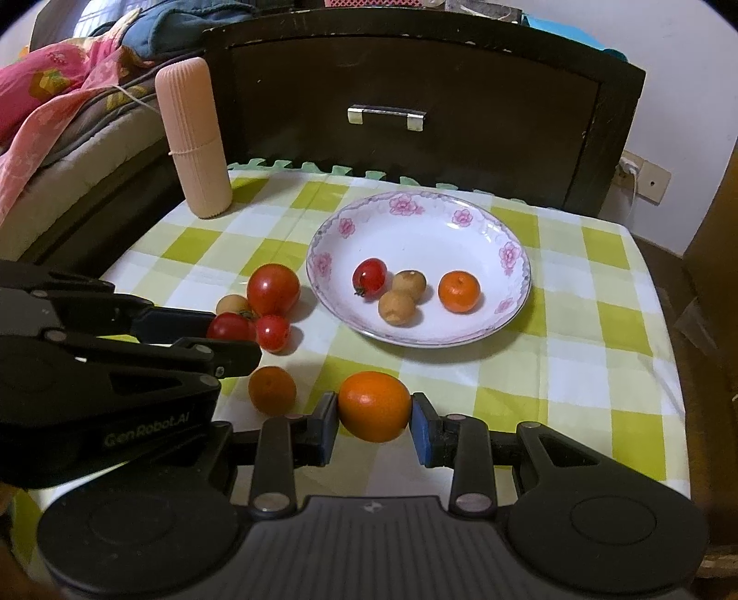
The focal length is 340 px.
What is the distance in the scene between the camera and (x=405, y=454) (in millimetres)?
207

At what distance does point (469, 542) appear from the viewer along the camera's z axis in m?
0.046

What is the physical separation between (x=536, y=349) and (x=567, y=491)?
215 mm

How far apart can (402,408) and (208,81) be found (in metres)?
0.351

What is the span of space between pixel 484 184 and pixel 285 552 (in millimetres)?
419

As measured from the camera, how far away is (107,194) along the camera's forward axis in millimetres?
311

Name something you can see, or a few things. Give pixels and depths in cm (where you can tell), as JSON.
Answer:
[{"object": "small red tomato", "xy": [369, 277], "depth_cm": 26.3}, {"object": "cherry tomato", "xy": [273, 332], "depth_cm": 24.3}, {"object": "metal handle", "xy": [385, 115], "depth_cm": 34.0}, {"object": "tan fruit", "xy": [233, 304]}, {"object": "large tomato", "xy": [272, 288], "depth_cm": 25.0}, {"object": "small mandarin", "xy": [459, 291], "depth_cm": 25.2}]

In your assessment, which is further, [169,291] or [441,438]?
[169,291]

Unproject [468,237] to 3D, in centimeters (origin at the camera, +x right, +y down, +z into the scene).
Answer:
(9.3, -8.0, 31.4)

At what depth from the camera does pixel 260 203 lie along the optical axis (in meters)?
0.382

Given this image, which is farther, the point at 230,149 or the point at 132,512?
the point at 230,149

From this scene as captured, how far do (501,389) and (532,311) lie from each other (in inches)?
3.29

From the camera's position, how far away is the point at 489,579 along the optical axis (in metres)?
0.037

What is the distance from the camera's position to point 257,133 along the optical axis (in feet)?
1.391

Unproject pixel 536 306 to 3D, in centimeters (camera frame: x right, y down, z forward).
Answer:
(14.4, -1.2, 27.6)

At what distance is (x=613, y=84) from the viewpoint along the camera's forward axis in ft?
0.729

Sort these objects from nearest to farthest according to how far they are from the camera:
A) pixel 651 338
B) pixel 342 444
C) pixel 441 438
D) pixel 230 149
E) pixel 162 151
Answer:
pixel 441 438 → pixel 342 444 → pixel 651 338 → pixel 162 151 → pixel 230 149

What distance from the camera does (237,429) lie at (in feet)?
0.709
